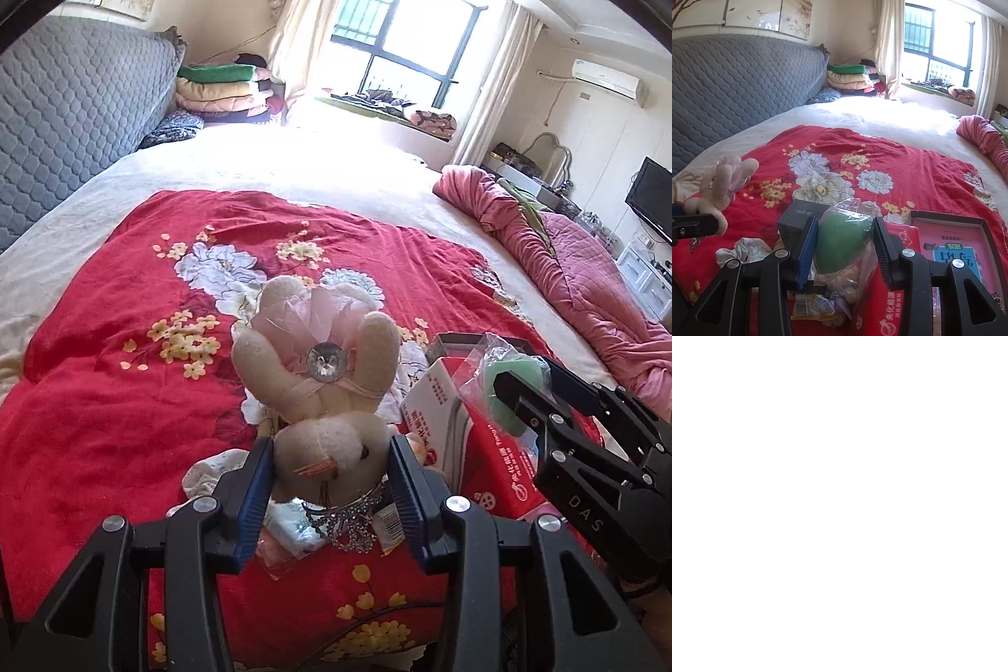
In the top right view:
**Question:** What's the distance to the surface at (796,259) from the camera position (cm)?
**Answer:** Looks like 7.2 cm.

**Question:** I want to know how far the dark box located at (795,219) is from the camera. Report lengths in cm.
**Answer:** Depth: 26.1 cm.

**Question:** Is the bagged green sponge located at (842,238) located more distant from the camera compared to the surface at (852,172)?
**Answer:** No.

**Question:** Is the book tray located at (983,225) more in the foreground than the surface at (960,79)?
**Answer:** Yes.

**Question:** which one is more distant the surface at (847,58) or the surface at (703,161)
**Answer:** The more distant is the surface at (847,58).

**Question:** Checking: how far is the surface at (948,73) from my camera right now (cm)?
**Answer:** Somewhere near 257.3 cm.

